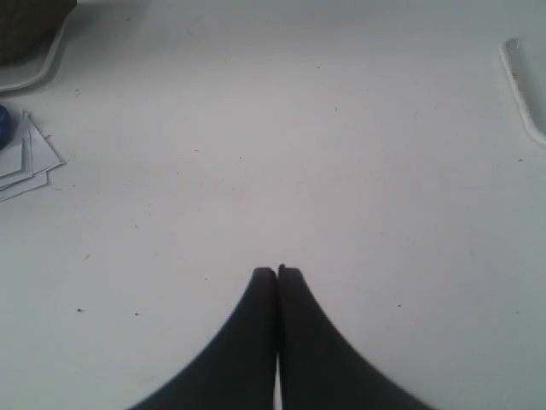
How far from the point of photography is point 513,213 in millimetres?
294

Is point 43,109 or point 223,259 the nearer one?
point 223,259

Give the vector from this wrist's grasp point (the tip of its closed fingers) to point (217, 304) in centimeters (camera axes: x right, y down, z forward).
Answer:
(-3.5, 4.1, 13.8)

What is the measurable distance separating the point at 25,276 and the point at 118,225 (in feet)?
0.216

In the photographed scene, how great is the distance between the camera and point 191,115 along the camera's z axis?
1.327 feet

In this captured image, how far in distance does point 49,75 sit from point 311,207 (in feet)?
1.143

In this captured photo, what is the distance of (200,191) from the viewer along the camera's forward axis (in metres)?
0.328

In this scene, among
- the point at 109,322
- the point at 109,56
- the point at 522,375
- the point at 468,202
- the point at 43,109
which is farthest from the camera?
the point at 109,56

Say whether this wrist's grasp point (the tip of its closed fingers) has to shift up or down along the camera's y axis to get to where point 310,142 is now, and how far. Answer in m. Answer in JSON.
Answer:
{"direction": "up", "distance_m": 0.070}

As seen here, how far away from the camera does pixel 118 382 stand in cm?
22.9

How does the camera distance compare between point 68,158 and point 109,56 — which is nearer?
point 68,158

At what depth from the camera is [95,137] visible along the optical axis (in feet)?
1.271

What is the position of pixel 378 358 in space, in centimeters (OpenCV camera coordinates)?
(5.7, 9.2, 22.7)

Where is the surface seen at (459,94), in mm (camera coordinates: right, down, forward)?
(179, -87, 403)

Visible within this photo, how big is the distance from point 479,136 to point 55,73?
0.443 metres

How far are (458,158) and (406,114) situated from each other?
6.9 cm

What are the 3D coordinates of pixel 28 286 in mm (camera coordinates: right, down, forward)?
(-158, 65, 277)

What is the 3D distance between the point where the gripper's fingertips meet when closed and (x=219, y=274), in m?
0.159

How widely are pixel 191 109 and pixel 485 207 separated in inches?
10.68

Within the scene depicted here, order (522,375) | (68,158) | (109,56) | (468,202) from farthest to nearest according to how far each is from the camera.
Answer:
(109,56) > (68,158) > (468,202) > (522,375)

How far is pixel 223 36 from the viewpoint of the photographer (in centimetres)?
52.3

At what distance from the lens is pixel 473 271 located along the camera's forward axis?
0.263m

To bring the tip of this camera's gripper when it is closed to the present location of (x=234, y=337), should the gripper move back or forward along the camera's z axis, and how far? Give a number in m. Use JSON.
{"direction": "back", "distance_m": 0.039}

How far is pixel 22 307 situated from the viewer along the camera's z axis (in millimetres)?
266

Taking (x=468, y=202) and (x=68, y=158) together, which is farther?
(x=68, y=158)

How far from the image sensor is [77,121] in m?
0.408

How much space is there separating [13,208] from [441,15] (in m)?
0.509
